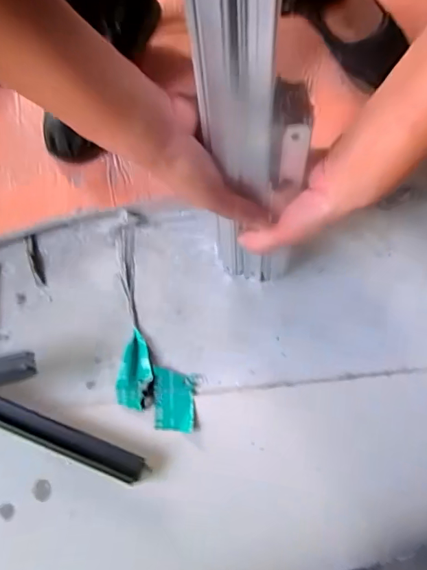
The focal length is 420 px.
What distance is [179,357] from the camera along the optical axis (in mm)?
461

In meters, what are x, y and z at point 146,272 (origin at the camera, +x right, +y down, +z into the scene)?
(-0.078, -0.014, 0.492)

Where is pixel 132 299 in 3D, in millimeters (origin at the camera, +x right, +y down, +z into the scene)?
(-94, 17, 483)

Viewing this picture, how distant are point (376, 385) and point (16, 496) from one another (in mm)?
382

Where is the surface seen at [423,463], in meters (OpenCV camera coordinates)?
(0.203, 0.172, 0.405)

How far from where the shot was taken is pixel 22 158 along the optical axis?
0.53 meters

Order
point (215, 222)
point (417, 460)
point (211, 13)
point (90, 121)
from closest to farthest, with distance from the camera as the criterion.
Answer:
point (211, 13) < point (90, 121) < point (417, 460) < point (215, 222)

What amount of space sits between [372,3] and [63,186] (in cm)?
45.8

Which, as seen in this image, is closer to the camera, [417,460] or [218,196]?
[218,196]

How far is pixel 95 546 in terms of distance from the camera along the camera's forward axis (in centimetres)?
39.9

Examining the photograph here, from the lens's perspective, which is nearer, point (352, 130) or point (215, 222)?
point (352, 130)

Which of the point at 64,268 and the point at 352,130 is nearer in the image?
the point at 352,130

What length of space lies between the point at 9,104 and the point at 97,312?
312mm

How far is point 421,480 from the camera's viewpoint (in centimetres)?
39.5

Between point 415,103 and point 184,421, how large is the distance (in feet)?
1.13

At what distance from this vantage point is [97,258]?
0.50 meters

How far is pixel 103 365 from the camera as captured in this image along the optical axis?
462 mm

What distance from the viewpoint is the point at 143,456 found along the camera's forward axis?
0.43 meters

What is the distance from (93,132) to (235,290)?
0.852 feet

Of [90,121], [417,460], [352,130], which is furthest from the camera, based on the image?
[417,460]

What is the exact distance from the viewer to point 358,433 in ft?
1.38

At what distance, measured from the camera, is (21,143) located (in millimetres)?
540

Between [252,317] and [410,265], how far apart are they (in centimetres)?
19.7
